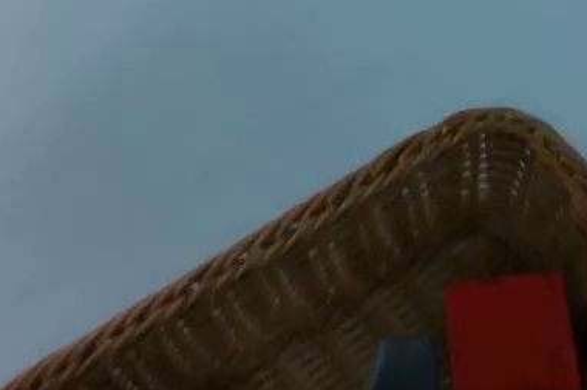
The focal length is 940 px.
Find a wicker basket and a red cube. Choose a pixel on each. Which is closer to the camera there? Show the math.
Wicker basket: pixel (261, 341), depth: about 43.0 cm
Red cube: pixel (512, 344), depth: about 37.8 cm
Depths: 37.8 < 43.0
Closer: red cube
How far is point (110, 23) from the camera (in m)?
0.544
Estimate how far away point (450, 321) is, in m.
0.385
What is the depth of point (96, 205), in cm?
48.7
